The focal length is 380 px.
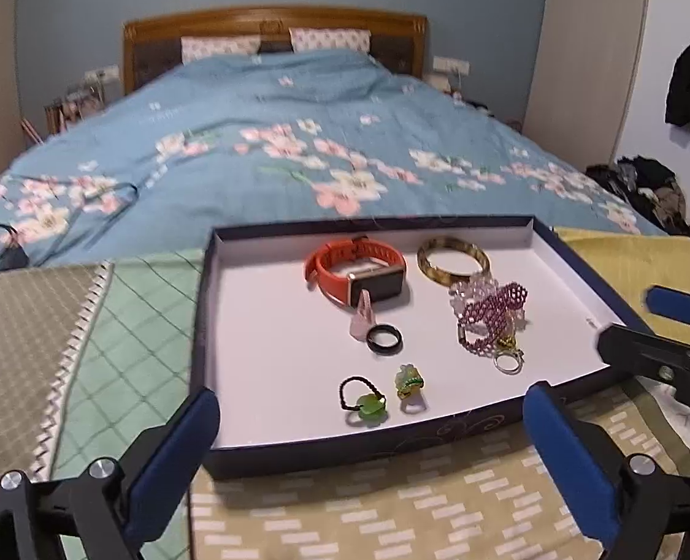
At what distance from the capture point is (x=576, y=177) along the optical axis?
850 mm

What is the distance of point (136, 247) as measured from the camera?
1.354ft

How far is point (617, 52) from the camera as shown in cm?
137.0

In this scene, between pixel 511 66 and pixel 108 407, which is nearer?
pixel 108 407

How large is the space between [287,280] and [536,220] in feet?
0.80

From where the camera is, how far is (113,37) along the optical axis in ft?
5.33

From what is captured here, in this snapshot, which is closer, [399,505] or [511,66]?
[399,505]

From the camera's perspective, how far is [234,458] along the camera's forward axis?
0.14m

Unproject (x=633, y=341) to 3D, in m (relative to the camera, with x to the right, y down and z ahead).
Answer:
(0.123, 0.027, 0.125)

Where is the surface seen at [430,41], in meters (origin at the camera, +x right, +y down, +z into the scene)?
(0.514, -1.498, 1.986)

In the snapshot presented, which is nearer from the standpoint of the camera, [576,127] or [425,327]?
[425,327]

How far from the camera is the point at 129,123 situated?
0.93 meters

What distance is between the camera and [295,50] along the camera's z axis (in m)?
1.76

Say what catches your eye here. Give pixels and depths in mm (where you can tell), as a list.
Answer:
- black cable [10, 257]
- pink charm [360, 314]: 239 mm
- yellow-green charm [408, 380]: 194 mm
- orange watch [355, 268]
- shallow dark-rimmed tray [220, 247]: 285 mm
- black ring [384, 339]

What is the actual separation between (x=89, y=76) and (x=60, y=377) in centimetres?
250.3

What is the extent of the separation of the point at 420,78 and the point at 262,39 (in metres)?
0.97

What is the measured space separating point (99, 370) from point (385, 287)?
0.20 metres

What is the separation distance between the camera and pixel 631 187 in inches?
50.01
